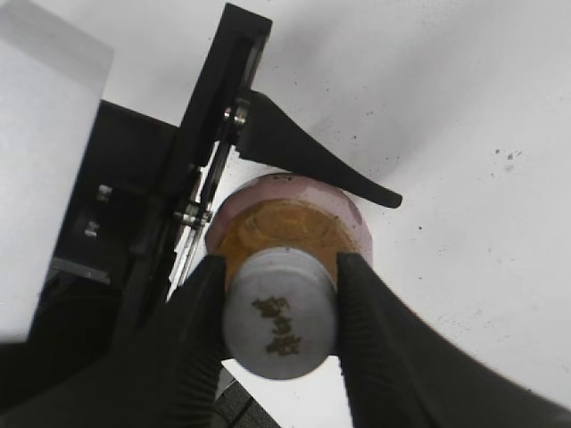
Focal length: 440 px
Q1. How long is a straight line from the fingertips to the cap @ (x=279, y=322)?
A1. 0.6 in

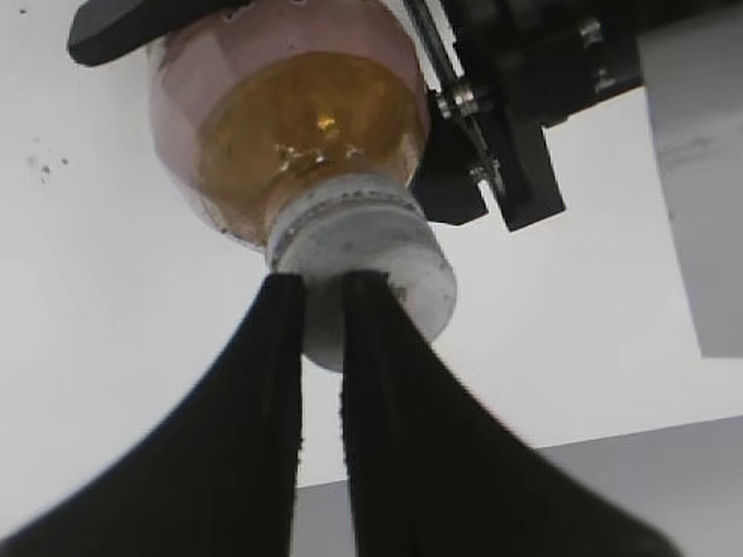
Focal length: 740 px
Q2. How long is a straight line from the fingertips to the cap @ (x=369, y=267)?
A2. 0.6 in

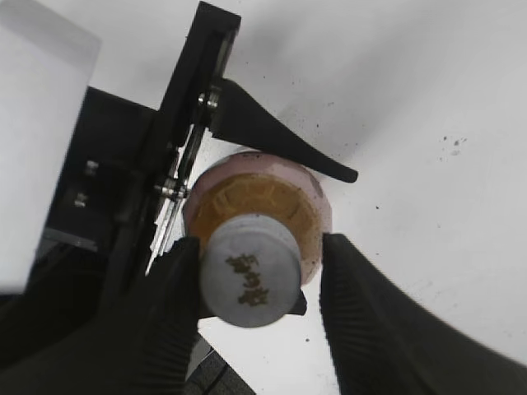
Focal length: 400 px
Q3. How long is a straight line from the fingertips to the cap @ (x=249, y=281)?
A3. 0.4 in

